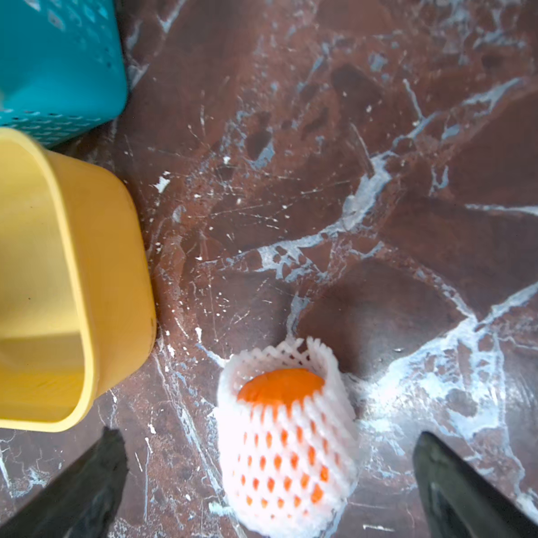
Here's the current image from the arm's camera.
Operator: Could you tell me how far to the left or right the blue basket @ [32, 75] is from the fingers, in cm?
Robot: 11.1 centimetres to the left
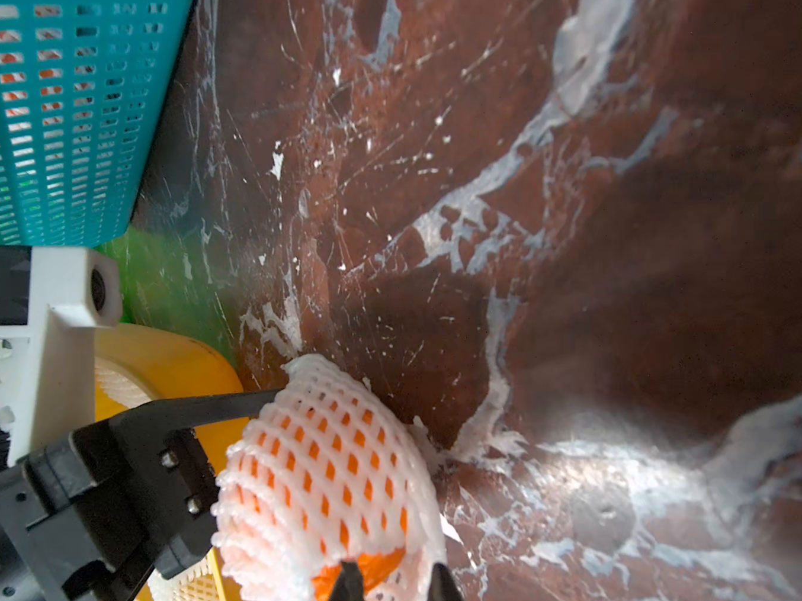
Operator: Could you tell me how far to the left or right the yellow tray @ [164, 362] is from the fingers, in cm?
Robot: 13.5 centimetres to the left
